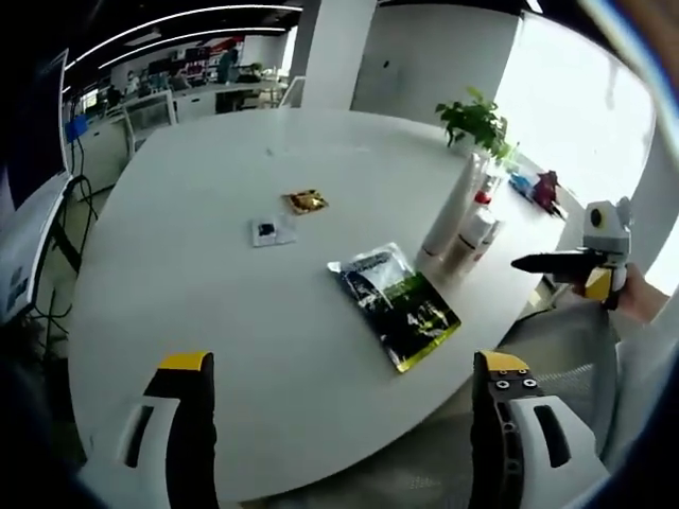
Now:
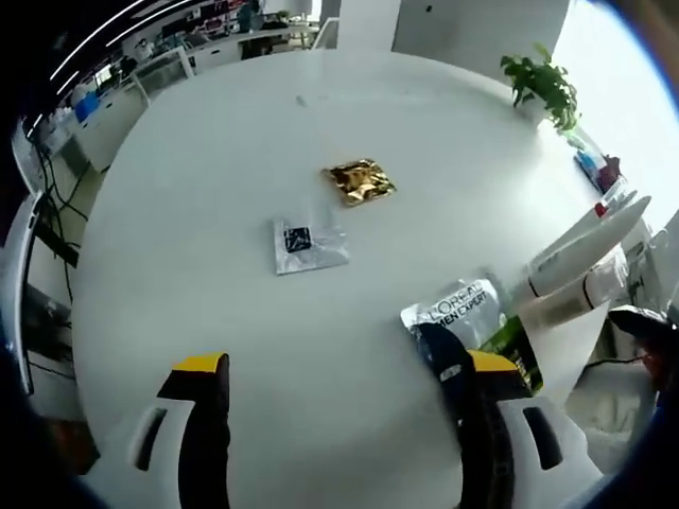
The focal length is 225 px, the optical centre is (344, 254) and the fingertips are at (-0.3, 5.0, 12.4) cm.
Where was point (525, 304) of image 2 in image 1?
[427, 265]
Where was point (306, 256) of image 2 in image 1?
[271, 237]
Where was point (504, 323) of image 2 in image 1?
[408, 275]
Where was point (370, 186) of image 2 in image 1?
[313, 204]
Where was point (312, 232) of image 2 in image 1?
[275, 226]
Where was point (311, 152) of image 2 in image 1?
[275, 185]
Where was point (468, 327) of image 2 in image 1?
[377, 274]
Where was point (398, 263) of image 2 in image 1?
[329, 242]
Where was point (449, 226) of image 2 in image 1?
[366, 223]
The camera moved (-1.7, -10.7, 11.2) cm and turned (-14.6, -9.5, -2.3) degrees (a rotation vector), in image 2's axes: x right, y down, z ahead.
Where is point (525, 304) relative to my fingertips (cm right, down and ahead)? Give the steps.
In image 1: (427, 265)
Lens distortion: too large to triangulate
Depth ≈ 17.3 cm
Right of the camera ≈ 18.9 cm
Down from the camera ≈ 5.3 cm
From the fingertips = (right, down, depth) − fingertips = (18.9, 5.3, 17.3) − (-0.3, 5.0, 12.4) = (19.2, 0.3, 4.9) cm
Would closing now pinch that exact spot? no
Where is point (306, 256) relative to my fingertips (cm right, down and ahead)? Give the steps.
In image 1: (271, 237)
Lens distortion: small
Corrected for the turn = (271, 237) rotated by (14.6, 9.5, 2.3) degrees = (310, 176)
Disparity in y = 176 − 256 = -80 px
Pixels from centre = 176 − 254 = -78 px
Depth = (focal length × move down − pixels from centre × move ahead) ÷ disparity = (225 × (-10.7) − (-78) × 11.2) ÷ (-80) = (-2407.5 − (-873.6)) ÷ (-80) = -1533.9 ÷ (-80) = 19.2 cm
Right of the camera = (x − centre x) × depth ÷ focal length = (306 − 344) × 19.2 ÷ 225 = -3.2 cm
Down from the camera = (y − centre y) × depth ÷ focal length = (256 − 254) × 19.2 ÷ 225 = 0.2 cm
From the fingertips = (right, down, depth) − fingertips = (-3.2, 0.2, 19.2) − (-0.3, 5.0, 12.4) = (-2.9, -4.8, 6.8) cm
Would closing now pinch that exact spot? no
